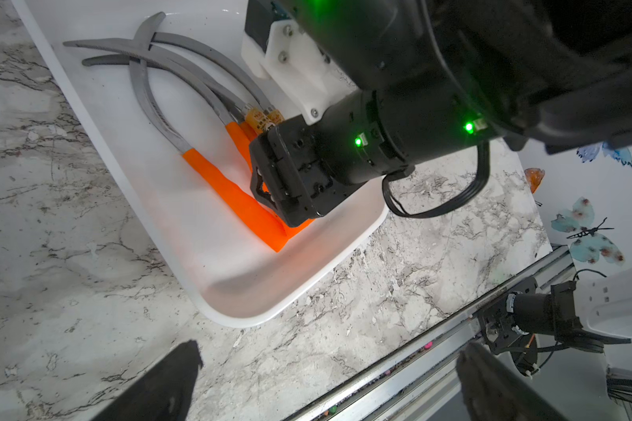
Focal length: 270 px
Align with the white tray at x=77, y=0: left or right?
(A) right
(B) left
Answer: (B) left
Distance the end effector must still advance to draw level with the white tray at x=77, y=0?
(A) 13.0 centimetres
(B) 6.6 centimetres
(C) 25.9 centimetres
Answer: (C) 25.9 centimetres
